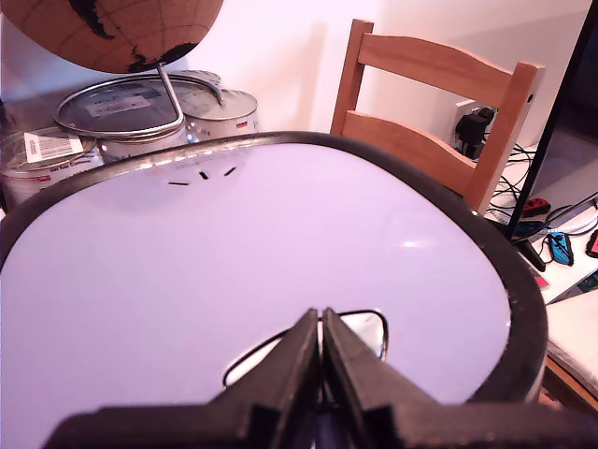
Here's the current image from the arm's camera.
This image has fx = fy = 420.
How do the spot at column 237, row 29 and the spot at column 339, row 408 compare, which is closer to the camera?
spot at column 339, row 408
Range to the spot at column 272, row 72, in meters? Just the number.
0.762
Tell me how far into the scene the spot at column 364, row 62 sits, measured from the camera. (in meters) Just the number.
0.744
